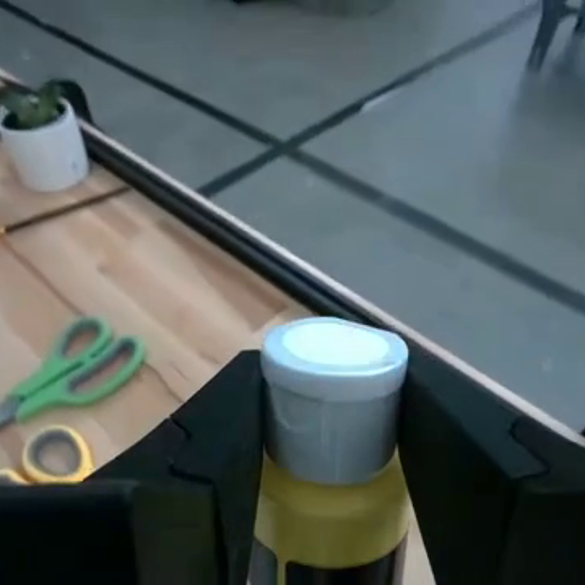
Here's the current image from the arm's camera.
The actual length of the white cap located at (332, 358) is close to 3.2 centimeters.
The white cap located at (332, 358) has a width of 2.3 centimeters.
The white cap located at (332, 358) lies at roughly 9.4 centimeters from the camera.
